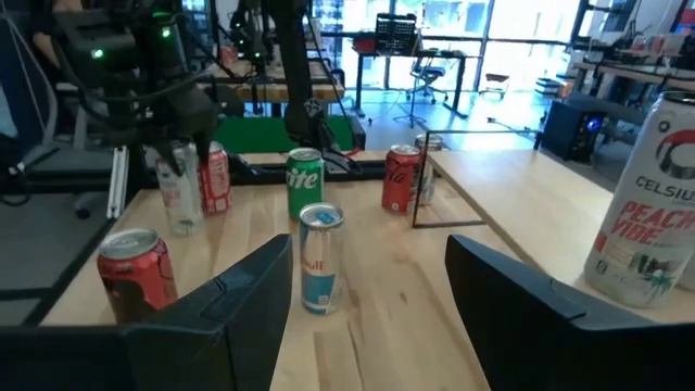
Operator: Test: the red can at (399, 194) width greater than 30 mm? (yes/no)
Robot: yes
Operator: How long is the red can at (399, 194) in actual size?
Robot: 126 mm
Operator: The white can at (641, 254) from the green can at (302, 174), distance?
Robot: 449 mm
